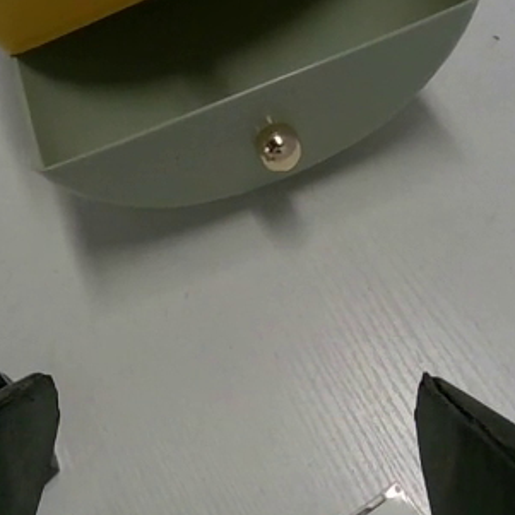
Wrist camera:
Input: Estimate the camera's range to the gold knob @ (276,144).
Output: around 12.8 in
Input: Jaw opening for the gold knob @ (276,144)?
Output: around 0.9 in
